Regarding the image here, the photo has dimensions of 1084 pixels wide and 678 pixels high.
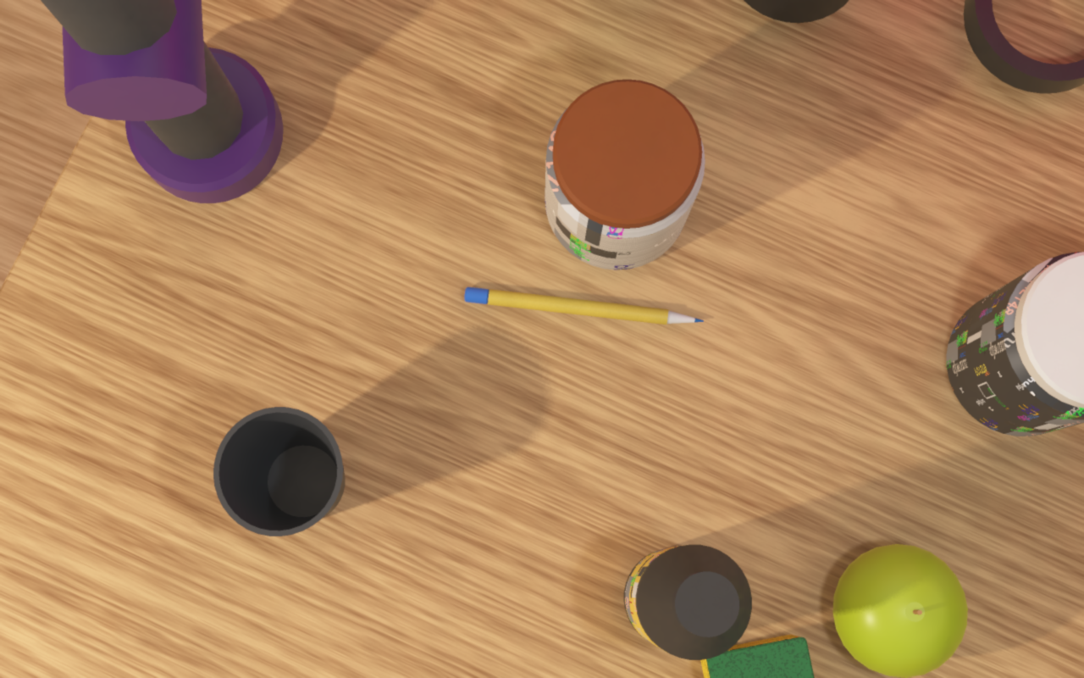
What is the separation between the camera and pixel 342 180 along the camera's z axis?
901 millimetres

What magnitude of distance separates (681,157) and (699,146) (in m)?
0.011

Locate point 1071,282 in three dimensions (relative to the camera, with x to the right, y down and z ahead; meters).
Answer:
(0.269, -0.029, 0.756)

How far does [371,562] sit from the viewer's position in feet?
2.840

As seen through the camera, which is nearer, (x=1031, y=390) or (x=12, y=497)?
(x=1031, y=390)

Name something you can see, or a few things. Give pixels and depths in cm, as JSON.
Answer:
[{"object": "jar", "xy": [622, 174], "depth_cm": 78.7}, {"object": "bottle", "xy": [688, 601], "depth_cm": 69.2}]

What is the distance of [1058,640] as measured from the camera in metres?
0.861

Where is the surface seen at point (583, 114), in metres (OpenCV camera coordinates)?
(0.022, -0.119, 0.792)

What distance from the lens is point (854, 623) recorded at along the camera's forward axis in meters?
0.809

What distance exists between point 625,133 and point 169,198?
29.1 centimetres

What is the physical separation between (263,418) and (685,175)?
0.847 ft

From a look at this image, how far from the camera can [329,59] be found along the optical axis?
0.913 m

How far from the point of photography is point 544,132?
0.906 meters

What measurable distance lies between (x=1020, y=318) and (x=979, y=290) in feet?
0.455

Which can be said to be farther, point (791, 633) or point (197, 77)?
point (791, 633)

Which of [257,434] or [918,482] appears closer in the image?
[257,434]

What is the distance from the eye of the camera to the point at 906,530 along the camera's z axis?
2.854 feet

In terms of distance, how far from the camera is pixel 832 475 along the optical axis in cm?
87.5
